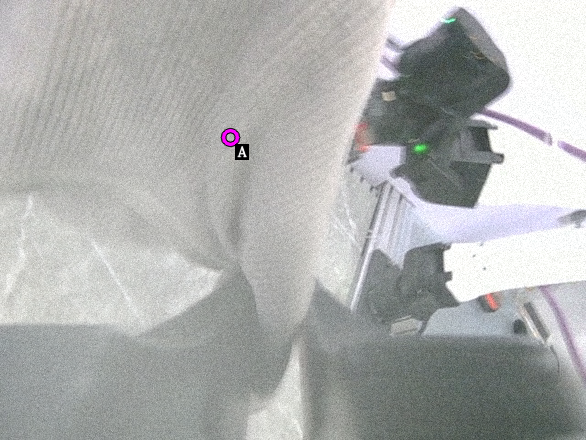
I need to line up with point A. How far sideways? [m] Left by 0.009 metres.
